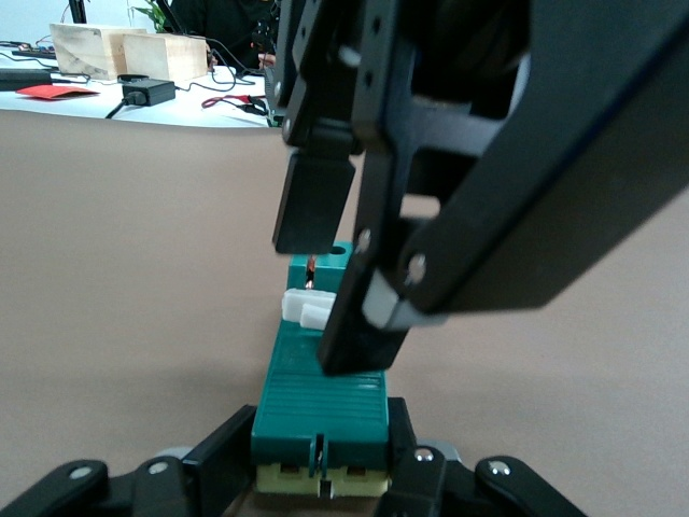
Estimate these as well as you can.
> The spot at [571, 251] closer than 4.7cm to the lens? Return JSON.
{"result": false}
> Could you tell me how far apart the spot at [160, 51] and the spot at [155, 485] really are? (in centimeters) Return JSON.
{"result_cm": 96.3}
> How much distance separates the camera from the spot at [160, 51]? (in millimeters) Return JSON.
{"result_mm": 855}
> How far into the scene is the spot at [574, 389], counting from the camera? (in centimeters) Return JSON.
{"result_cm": 19.2}
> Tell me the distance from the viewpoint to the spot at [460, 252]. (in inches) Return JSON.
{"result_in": 3.1}
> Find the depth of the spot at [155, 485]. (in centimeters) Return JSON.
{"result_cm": 9.9}
